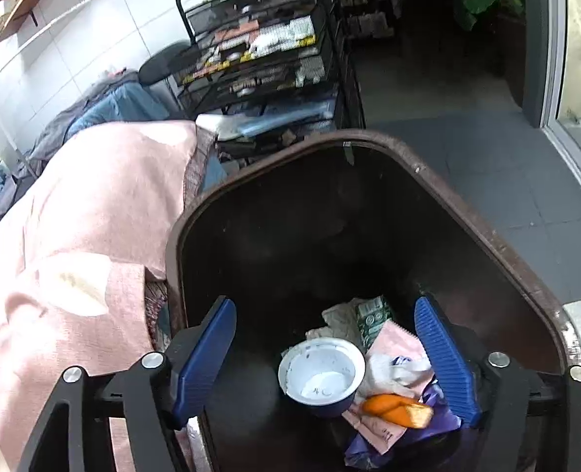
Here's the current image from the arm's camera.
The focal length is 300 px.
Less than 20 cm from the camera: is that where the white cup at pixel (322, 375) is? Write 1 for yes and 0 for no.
0
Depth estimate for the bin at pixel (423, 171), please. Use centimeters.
Its depth is about 20.2 cm.
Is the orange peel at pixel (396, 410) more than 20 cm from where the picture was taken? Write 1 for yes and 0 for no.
1
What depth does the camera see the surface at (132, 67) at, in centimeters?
118.0 cm or so.
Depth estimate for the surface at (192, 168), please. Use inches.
Close to 13.9 in.
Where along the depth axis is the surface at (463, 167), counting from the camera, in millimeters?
Somewhere near 1064 mm.
